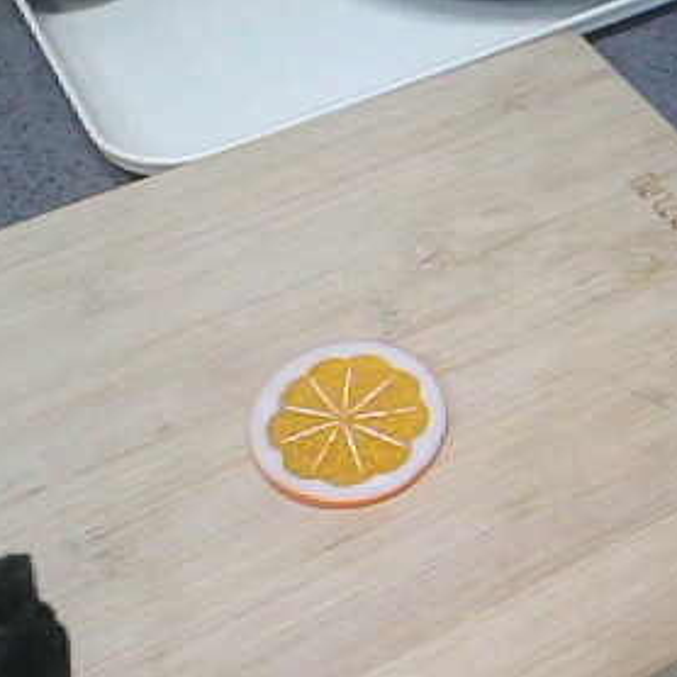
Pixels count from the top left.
[INFO] object width the orange @ (351, 415): 6 centimeters
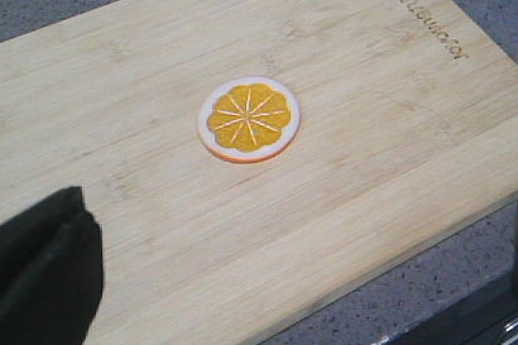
[INFO] object width the thin orange slice: 6 centimeters
